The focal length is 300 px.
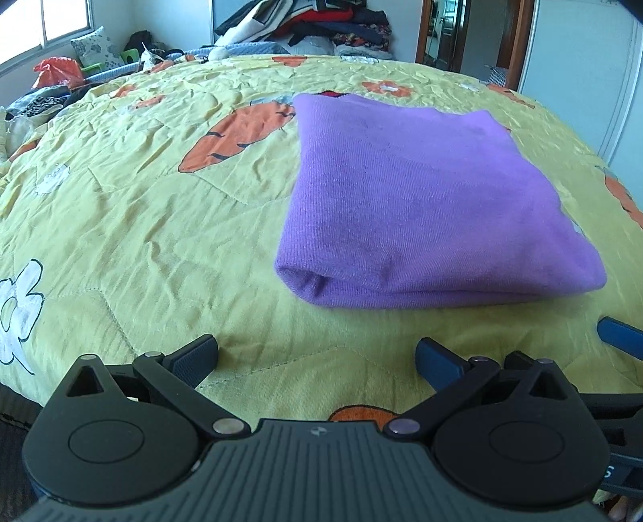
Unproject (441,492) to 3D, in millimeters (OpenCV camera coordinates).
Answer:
(23, 42, 40)

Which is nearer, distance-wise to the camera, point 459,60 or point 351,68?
point 351,68

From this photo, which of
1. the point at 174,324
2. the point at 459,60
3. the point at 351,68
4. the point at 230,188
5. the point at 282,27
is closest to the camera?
the point at 174,324

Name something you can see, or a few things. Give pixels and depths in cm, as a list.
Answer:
- purple garment [413,205]: 17.8 cm

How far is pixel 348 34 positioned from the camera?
5.148 feet

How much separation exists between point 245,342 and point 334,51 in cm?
217.6

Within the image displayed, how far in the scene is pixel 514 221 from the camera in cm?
18.2

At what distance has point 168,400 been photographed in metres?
0.066

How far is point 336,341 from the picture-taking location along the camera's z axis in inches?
5.80

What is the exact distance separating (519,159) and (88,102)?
820 millimetres

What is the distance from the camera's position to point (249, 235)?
0.197 m

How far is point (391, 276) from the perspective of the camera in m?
0.151

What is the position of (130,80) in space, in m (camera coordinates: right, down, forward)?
(-0.500, -0.504, 0.566)

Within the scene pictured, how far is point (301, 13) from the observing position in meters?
1.417

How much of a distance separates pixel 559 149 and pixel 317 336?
0.520m

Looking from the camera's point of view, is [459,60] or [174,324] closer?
[174,324]

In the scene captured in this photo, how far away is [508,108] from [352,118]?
0.492 meters

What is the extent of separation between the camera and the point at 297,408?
0.125 meters
